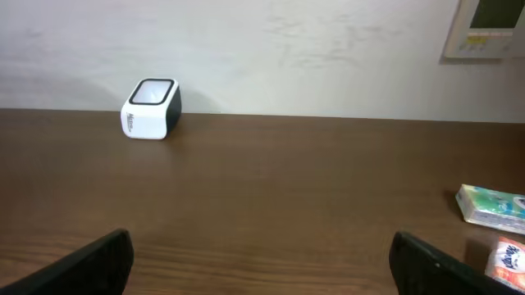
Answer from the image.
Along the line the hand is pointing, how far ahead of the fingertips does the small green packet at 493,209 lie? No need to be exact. 0.19 m
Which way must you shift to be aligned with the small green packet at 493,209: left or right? right
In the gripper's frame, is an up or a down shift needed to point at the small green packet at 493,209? down
